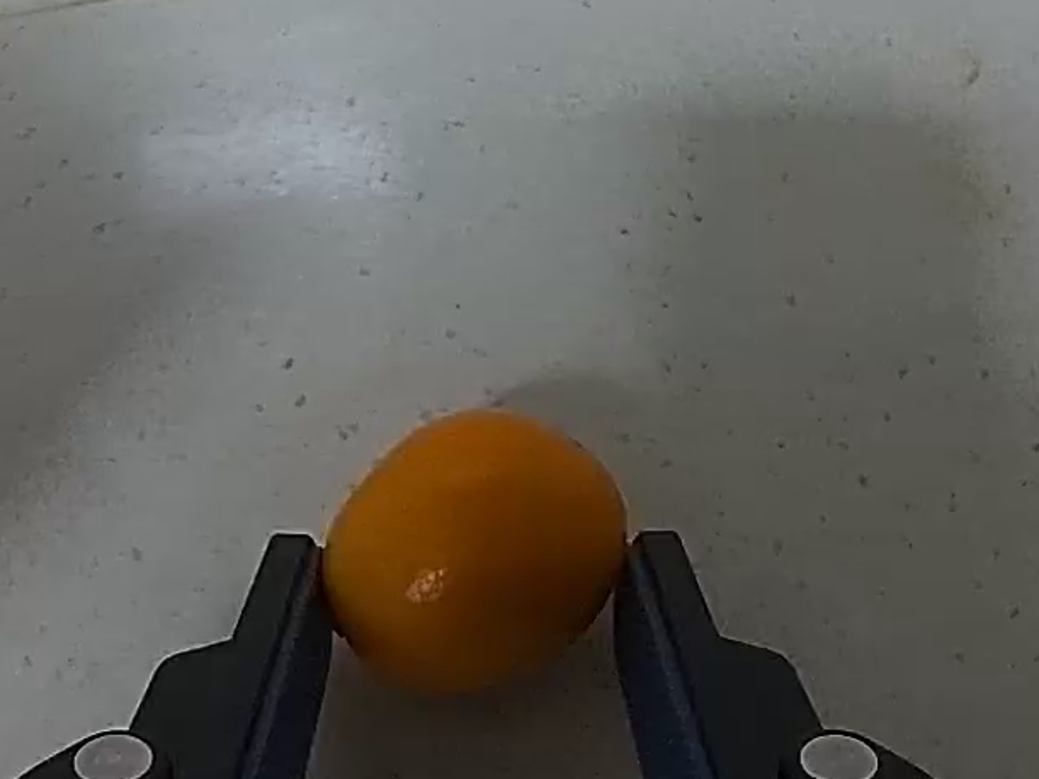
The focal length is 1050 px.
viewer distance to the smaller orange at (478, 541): 10.6 cm
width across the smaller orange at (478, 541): 3.3 cm
